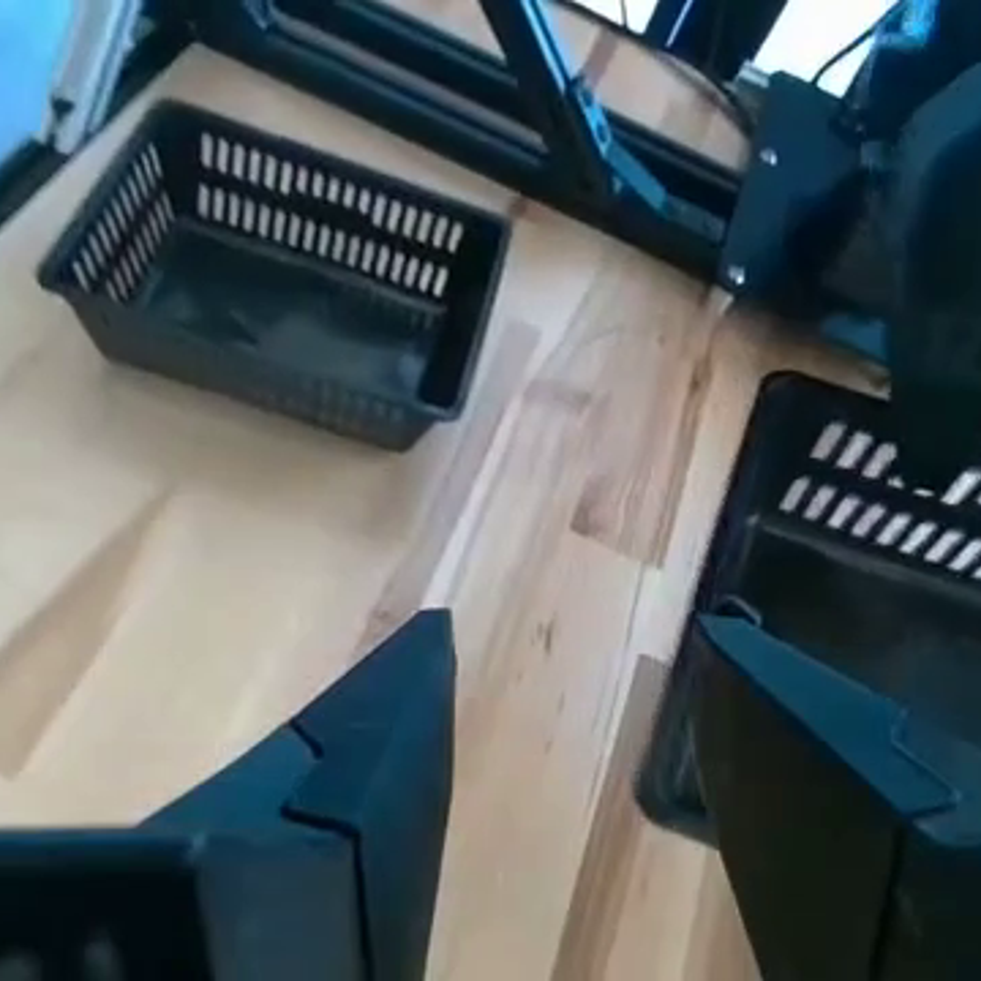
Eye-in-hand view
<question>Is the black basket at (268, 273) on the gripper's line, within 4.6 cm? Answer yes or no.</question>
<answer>No</answer>
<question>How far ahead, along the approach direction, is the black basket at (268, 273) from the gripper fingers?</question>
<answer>0.307 m</answer>
